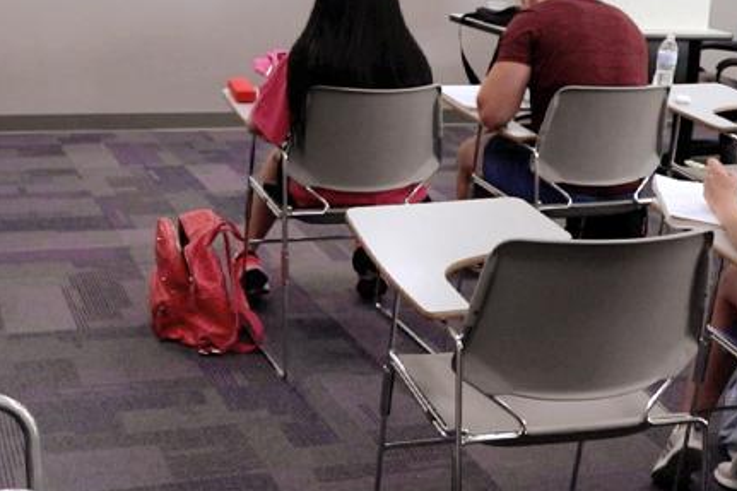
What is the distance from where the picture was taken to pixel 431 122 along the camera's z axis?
3181 millimetres

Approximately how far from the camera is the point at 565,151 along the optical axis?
333cm

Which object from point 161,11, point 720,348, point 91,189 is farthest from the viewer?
point 161,11

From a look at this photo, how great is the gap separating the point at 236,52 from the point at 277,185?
2642mm

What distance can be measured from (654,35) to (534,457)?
10.2ft

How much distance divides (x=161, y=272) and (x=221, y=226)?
0.71 feet

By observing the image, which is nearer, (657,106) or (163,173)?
(657,106)

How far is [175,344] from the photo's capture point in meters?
3.37

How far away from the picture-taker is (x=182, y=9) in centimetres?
574

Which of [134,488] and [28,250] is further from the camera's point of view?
[28,250]

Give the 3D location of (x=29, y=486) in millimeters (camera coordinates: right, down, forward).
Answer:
(-501, 356, 1783)

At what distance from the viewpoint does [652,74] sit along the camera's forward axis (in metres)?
5.49

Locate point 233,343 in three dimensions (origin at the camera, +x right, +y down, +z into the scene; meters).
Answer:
(-0.38, 0.27, 3.33)

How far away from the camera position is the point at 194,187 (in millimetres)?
4920

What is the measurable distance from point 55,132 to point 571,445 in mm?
3569

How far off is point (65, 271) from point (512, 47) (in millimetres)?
1621

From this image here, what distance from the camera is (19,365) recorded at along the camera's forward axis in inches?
125

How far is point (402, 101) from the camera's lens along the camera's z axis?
3067 millimetres

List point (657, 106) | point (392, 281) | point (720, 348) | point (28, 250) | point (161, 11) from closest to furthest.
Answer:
point (392, 281) < point (720, 348) < point (657, 106) < point (28, 250) < point (161, 11)

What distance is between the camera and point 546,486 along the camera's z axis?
2.71 m

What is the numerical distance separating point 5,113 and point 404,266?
3.96 metres

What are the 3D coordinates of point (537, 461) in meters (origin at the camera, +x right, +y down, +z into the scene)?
(0.40, 0.51, 2.82)

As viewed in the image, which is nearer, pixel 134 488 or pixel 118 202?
pixel 134 488
